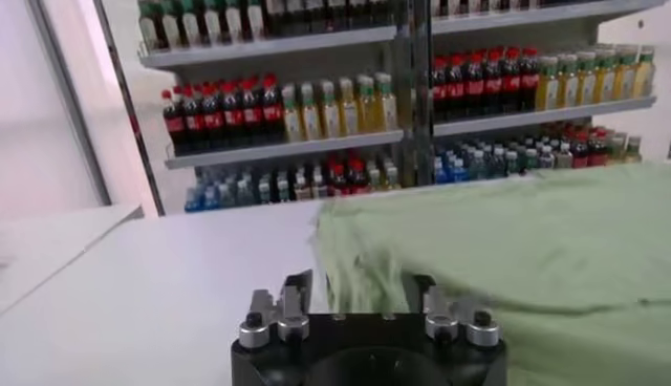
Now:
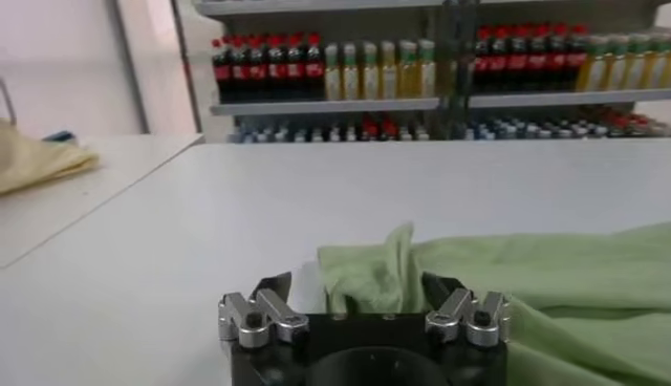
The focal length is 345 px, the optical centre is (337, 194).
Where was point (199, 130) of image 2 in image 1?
[153, 189]
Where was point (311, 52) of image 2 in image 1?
[268, 96]
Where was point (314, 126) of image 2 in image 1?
[278, 169]
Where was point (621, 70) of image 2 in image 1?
[574, 87]
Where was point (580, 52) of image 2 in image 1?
[533, 74]
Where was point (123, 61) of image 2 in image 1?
[73, 119]
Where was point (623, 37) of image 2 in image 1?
[571, 55]
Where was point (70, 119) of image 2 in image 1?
[15, 188]
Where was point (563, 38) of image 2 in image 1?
[516, 61]
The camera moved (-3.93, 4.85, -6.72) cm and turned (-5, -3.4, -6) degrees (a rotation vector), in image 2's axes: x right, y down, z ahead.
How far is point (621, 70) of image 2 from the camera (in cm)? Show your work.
In image 1: (574, 87)
Lens distortion: small
Without the rotation = (574, 87) rotated by (5, 3.4, 6) degrees = (626, 76)
Parallax in y = 76 − 70 = 6 px, too small to triangulate
Depth ≈ 127.8 cm
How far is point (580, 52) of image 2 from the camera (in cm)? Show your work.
In image 1: (533, 74)
Lens distortion: small
Without the rotation = (533, 74) rotated by (5, 3.4, 6) degrees = (582, 58)
Parallax in y = 58 − 52 = 6 px, too small to triangulate
Depth ≈ 126.5 cm
